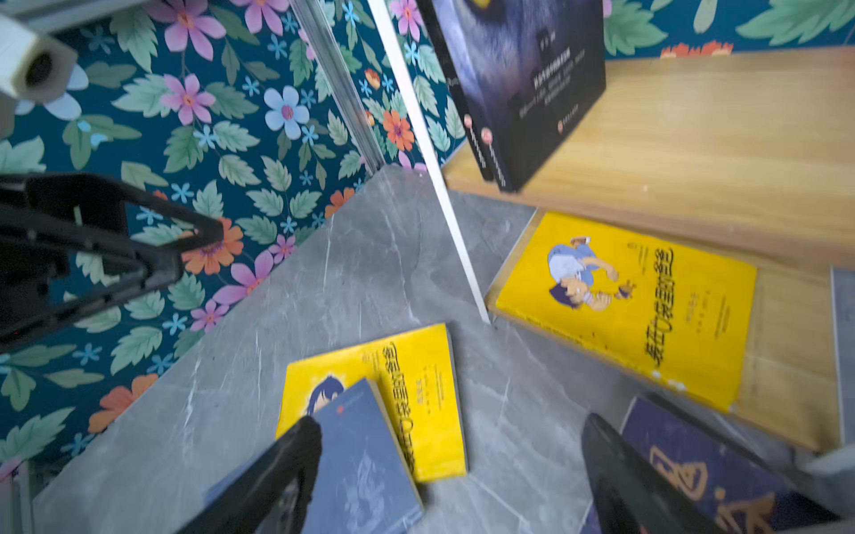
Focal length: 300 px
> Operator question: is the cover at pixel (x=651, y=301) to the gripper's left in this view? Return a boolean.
false
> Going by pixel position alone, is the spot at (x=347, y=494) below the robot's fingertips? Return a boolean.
True.
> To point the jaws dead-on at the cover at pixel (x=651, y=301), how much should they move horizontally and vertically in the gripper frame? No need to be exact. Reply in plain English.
Move the gripper 201mm to the right and 81mm down.
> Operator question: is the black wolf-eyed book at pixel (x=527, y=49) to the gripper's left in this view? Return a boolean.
false
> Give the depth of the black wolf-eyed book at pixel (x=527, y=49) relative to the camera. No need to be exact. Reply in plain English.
181mm from the camera.
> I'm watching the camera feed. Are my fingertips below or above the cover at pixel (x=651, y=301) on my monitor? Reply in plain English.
The fingertips appear below the cover at pixel (x=651, y=301) in the photo.
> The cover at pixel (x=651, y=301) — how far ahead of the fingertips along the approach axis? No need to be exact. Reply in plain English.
180mm along the approach axis.
